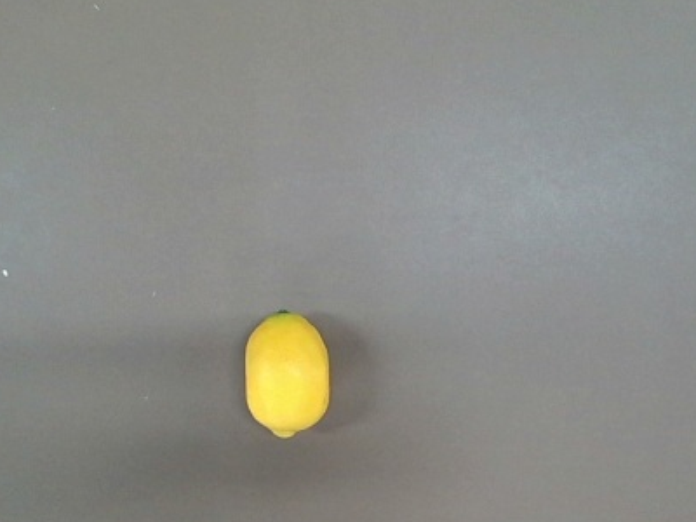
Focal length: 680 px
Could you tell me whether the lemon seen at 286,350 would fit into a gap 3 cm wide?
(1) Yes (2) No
2
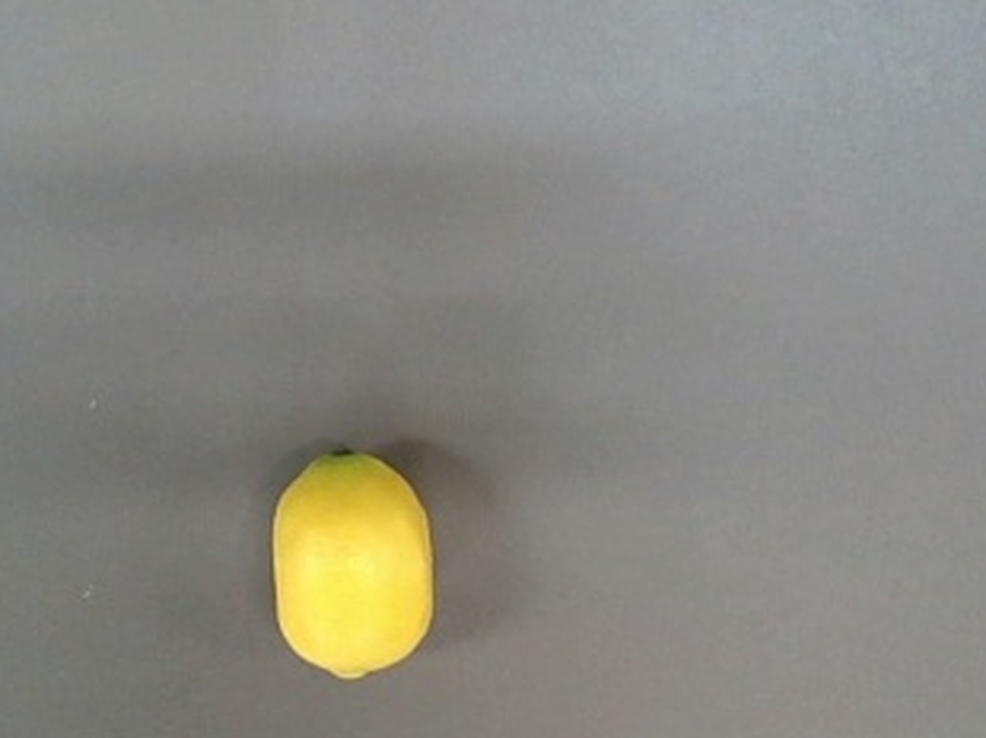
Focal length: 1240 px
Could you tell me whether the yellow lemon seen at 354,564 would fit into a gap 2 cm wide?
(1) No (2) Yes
1
